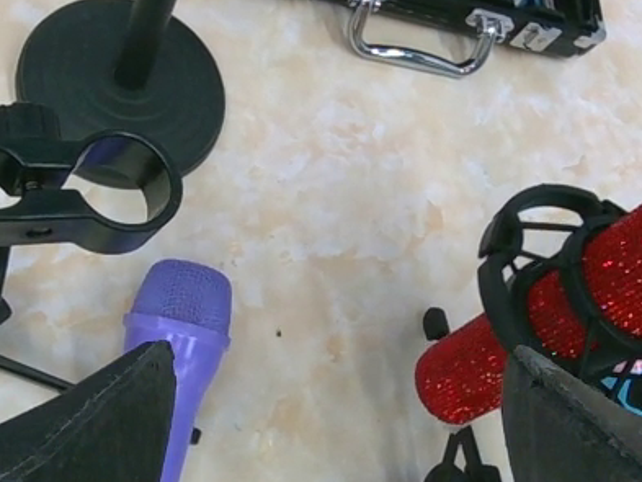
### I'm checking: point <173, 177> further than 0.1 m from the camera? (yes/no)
Yes.

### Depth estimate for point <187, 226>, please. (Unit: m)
0.386

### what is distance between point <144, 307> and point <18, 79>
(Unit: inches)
5.8

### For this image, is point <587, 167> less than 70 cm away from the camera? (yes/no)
Yes.

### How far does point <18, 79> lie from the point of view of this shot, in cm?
36.6

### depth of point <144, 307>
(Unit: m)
0.312

